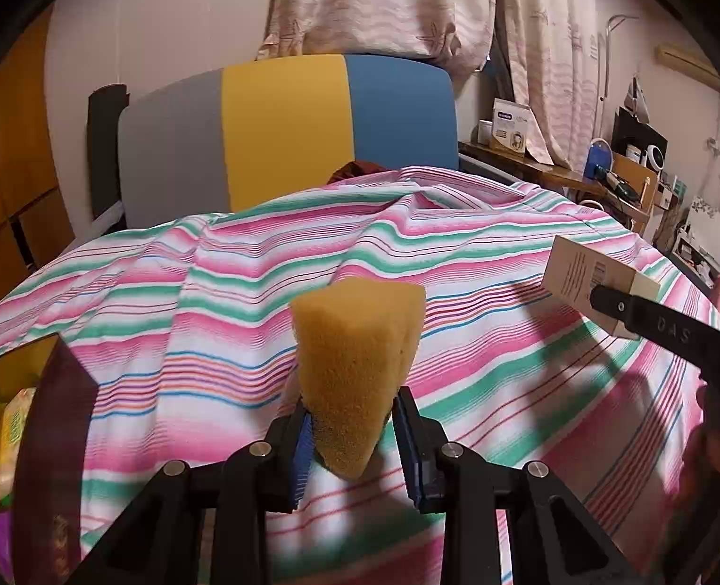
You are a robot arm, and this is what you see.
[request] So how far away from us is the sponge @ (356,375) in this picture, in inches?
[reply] about 3.5 inches
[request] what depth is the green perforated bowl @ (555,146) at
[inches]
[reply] not in this picture
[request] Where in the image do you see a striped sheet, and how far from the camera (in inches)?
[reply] (498,252), 11.6 inches
